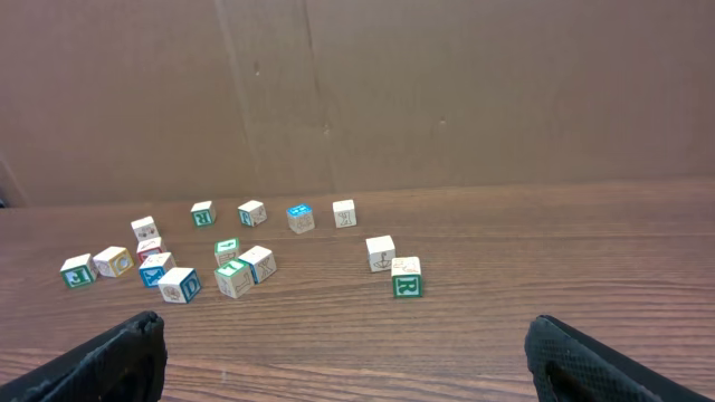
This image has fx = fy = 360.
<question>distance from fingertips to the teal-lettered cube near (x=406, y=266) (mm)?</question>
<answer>290</answer>
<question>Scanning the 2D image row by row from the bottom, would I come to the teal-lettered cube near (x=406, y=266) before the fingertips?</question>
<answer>no</answer>
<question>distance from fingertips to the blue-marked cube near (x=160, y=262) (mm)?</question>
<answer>436</answer>
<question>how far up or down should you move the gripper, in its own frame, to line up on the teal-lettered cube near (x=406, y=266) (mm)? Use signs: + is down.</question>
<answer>149</answer>
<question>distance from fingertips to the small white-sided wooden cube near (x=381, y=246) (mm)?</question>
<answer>327</answer>
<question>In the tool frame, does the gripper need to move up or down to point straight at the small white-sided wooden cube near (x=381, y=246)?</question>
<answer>down</answer>
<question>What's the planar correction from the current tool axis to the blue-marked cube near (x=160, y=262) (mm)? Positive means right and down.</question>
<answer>(-246, 190)</answer>
